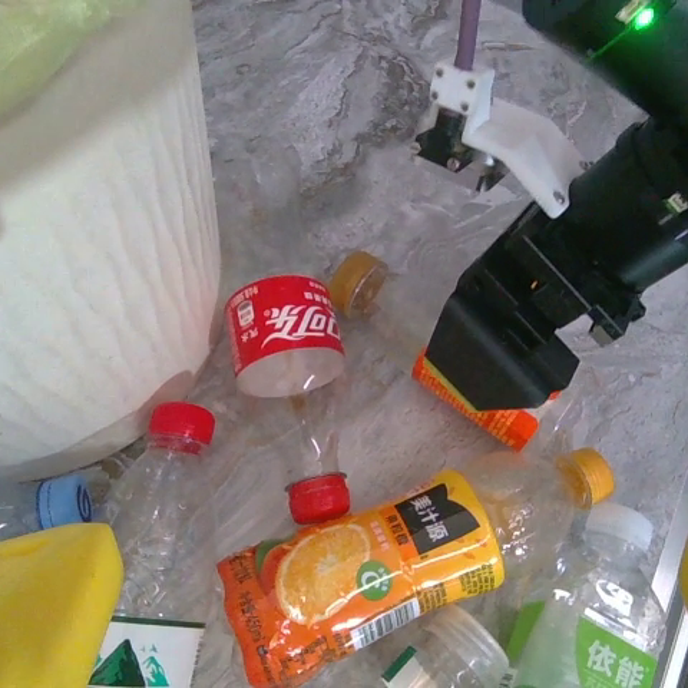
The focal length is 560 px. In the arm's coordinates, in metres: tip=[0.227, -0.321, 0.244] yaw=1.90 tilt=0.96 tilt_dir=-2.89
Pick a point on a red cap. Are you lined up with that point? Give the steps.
Red cap: pixel (318, 500)
Where the gripper would land if lowered vertically: (353, 616)
Offset right in the image ≈ -0.018 m
Offset up in the image ≈ 0.053 m
Image right, in the arm's axes = (cos(yaw), sin(yaw)) = (cos(1.90), sin(1.90)) = (-0.323, 0.946)
Image up, in the arm's axes = (-sin(yaw), cos(yaw)) = (-0.946, -0.323)
Move = offset right × image right + offset up × image up = -0.018 × (-0.323, 0.946) + 0.053 × (-0.946, -0.323) = (-0.044, -0.034) m
New position = tip + move = (0.227, -0.321) + (-0.044, -0.034) = (0.183, -0.355) m
Distance to move = √((-0.044)² + (-0.034)²) = 0.056 m
Lined up (within 0.02 m)? 0.056 ≥ 0.02, so no
